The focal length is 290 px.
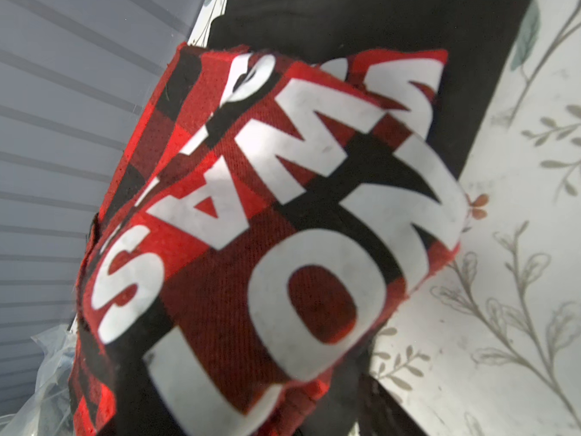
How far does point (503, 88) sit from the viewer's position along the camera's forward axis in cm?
13.1

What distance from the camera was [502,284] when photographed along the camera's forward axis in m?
0.122

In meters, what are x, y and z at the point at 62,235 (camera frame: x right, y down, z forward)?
(-0.363, 0.026, 0.426)

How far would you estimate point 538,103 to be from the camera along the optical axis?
123mm

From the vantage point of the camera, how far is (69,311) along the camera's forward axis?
528 millimetres

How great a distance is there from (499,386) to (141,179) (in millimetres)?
216

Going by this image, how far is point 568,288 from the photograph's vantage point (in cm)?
11.0

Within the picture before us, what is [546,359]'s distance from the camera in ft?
0.364

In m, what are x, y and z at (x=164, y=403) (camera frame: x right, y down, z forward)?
(-0.027, 0.037, 0.058)

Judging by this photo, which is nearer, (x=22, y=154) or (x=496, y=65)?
(x=496, y=65)

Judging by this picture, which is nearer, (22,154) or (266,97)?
(266,97)

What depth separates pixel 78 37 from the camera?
0.300 meters

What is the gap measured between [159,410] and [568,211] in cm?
14.4

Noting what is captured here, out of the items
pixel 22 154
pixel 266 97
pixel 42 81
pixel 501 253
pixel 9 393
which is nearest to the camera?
pixel 266 97

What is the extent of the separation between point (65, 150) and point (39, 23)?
0.137 meters

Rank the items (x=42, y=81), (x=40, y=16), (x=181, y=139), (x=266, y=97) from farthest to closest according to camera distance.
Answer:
(x=42, y=81) → (x=40, y=16) → (x=181, y=139) → (x=266, y=97)

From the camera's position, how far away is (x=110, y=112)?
1.183 feet

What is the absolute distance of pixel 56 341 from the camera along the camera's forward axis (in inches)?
20.48

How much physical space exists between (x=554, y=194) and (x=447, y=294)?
0.051 m

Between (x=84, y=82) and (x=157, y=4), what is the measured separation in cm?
12.0

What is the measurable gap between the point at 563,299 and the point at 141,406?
0.453 ft

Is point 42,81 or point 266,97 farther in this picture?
point 42,81

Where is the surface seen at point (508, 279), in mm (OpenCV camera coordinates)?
(84, 23, 121)
